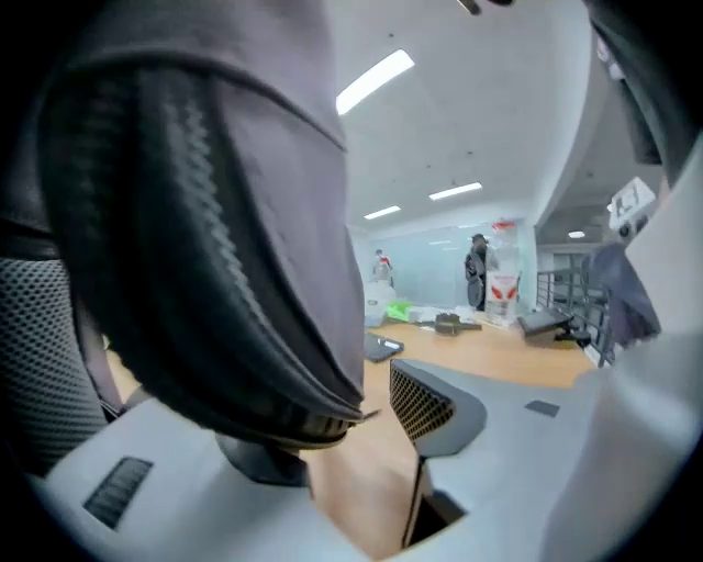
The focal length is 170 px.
Question: closer one? point column 383, row 199 / point column 392, row 344
Answer: Measured from the camera, the closer of point column 383, row 199 and point column 392, row 344 is point column 392, row 344.

Question: distance camera point column 349, row 150
Answer: Point column 349, row 150 has a depth from the camera of 10.3 feet.

Question: Which one is more distant from the lens: point column 501, row 283 or point column 414, row 256?
Answer: Of point column 501, row 283 and point column 414, row 256, the one farther from the camera is point column 414, row 256.

Question: Estimate, in the real 3D scene, the distance from point column 414, row 256 to point column 501, row 283.
Answer: distance from point column 414, row 256 to point column 501, row 283 is roughly 17.2 feet

Question: How far off is point column 458, row 287 from point column 417, row 153?
Answer: Measured point to point, point column 417, row 153 and point column 458, row 287 are 12.3 feet apart.

Question: Which one is farther, camera-wise: point column 417, row 153 or point column 458, row 287?
Answer: Of point column 417, row 153 and point column 458, row 287, the one farther from the camera is point column 458, row 287.

Question: Could you work out the distance between point column 392, row 344 and point column 349, row 150?
Answer: A straight line from point column 392, row 344 to point column 349, row 150 would be 13.6 feet long.

